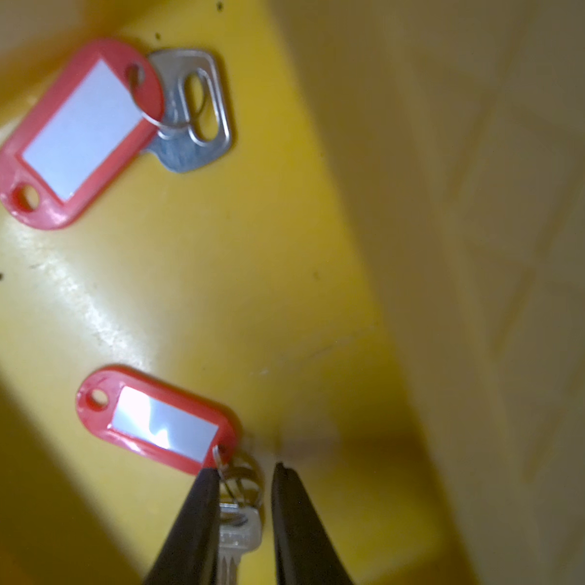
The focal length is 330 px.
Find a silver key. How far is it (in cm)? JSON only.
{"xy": [241, 522], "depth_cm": 10.4}
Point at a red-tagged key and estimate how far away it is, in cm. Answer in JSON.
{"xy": [85, 130], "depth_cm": 7.9}
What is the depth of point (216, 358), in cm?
9.8
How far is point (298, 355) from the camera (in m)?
0.099
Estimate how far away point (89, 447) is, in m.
0.103
